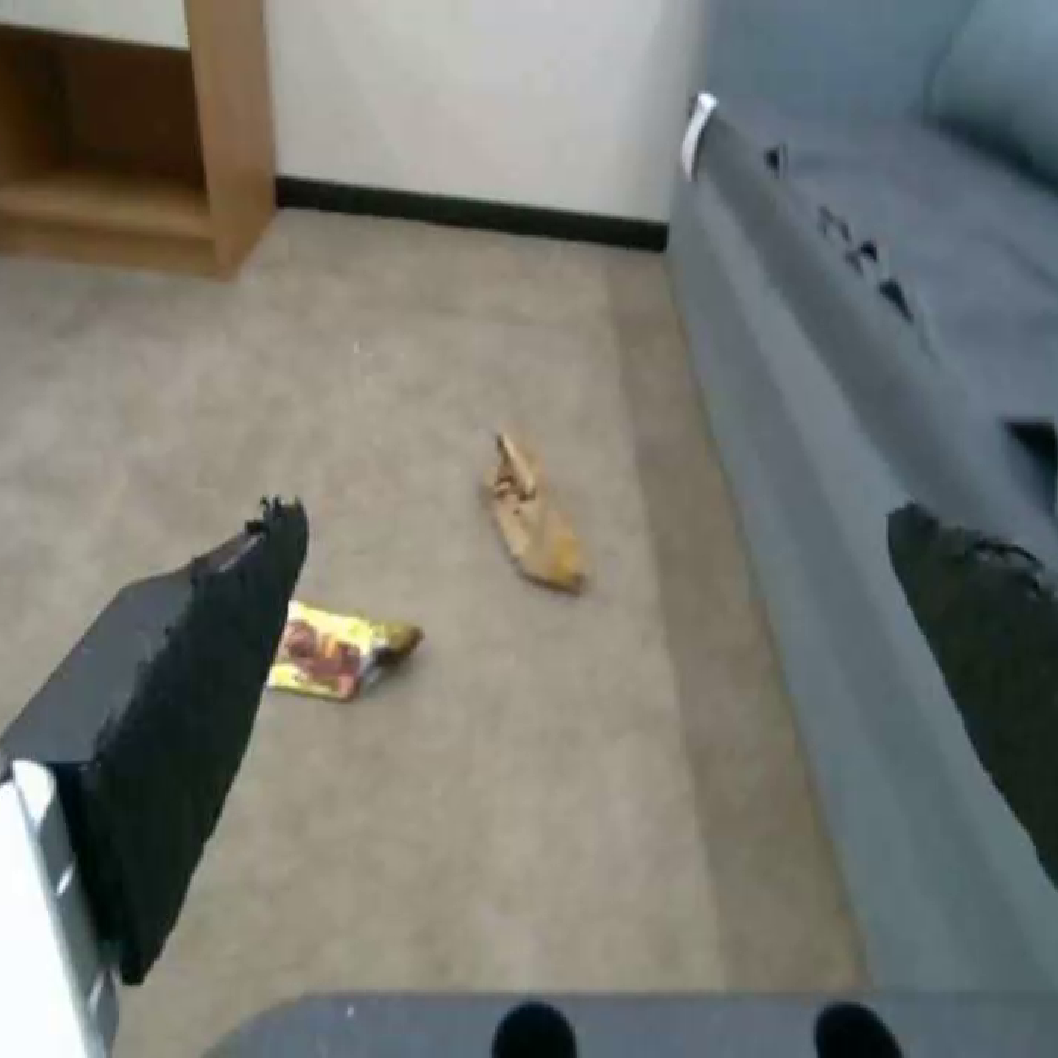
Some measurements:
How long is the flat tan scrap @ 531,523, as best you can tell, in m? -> 0.163 metres
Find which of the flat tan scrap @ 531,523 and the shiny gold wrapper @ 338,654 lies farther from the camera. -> The flat tan scrap
